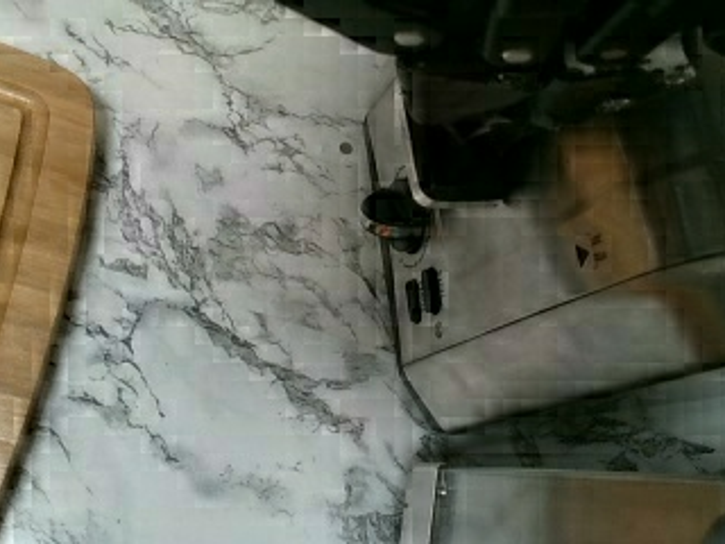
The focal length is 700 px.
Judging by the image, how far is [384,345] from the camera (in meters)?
0.299

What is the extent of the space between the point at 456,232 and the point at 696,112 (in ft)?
0.293

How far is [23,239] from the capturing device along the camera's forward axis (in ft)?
0.811

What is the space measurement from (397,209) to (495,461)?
12.3 centimetres

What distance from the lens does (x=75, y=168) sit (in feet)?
0.847

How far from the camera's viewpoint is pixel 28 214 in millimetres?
250

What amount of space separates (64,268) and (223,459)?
9.1 centimetres

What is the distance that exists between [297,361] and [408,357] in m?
0.050

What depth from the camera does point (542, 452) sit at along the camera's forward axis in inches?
12.15

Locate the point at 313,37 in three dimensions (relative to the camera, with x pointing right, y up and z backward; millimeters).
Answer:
(-23, 110, -328)

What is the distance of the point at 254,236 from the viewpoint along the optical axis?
29.3 cm

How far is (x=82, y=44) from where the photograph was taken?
11.50 inches

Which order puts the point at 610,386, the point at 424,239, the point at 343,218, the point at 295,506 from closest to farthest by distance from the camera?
the point at 610,386
the point at 424,239
the point at 295,506
the point at 343,218

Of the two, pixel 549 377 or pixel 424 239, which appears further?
pixel 424 239

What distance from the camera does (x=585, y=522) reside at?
173 millimetres

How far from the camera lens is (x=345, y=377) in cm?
28.9

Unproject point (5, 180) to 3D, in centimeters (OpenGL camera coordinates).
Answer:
(-12.7, 3.3, -25.0)

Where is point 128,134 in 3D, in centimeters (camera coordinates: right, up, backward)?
(-9.6, 5.6, -28.7)

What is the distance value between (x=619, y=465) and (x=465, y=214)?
16.9cm

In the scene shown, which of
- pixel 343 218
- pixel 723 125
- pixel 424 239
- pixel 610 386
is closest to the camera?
pixel 723 125

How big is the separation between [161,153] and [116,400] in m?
0.102

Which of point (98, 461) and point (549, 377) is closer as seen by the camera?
point (549, 377)

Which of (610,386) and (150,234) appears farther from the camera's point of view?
(150,234)
